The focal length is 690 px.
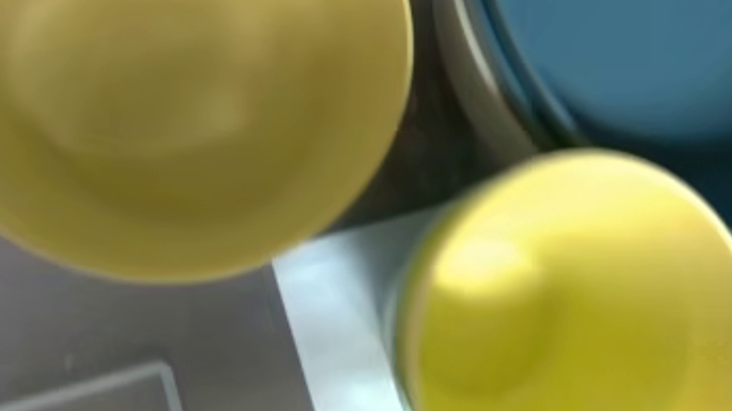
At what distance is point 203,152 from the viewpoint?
8.40 inches

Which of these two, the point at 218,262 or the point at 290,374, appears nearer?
the point at 218,262

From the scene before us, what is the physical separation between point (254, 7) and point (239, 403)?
127 mm

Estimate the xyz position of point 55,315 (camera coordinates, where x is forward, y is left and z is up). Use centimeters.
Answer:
(22.0, 9.8, -3.5)

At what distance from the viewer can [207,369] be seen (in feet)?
0.741

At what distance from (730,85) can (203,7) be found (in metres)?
0.179

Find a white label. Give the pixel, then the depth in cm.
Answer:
(336, 344), 23.1 cm

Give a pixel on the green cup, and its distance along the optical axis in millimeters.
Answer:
(587,346), 189 millimeters

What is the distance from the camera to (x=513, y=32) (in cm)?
15.8

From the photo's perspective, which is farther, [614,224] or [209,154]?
[209,154]

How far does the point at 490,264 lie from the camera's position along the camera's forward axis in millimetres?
211

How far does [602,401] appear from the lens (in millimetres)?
174

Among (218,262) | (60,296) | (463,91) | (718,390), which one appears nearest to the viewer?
(718,390)

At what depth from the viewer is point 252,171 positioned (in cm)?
21.1

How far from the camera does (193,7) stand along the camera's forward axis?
0.216 meters

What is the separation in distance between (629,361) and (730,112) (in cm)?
11.1

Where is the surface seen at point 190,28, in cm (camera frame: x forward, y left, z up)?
(21.6, 5.3, 5.4)

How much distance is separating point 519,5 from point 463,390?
127mm

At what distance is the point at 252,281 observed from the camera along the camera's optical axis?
9.06 inches
